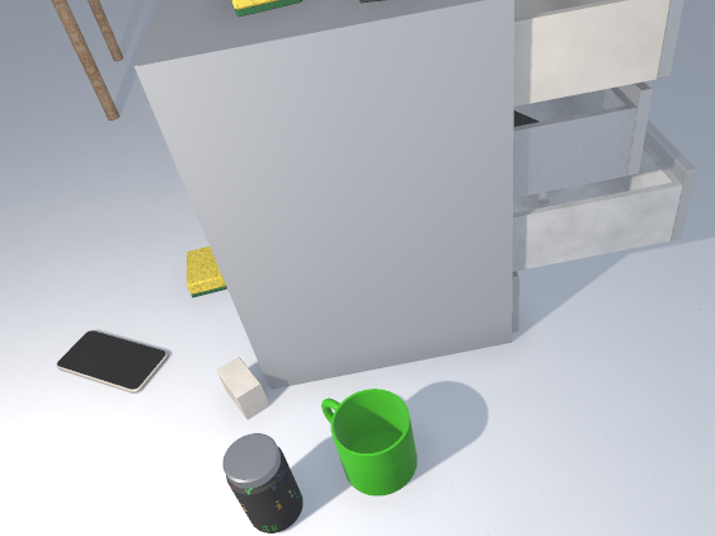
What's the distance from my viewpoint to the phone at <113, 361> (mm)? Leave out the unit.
889
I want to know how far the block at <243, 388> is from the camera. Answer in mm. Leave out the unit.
762
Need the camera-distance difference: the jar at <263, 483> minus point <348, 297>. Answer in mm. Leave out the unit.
-122
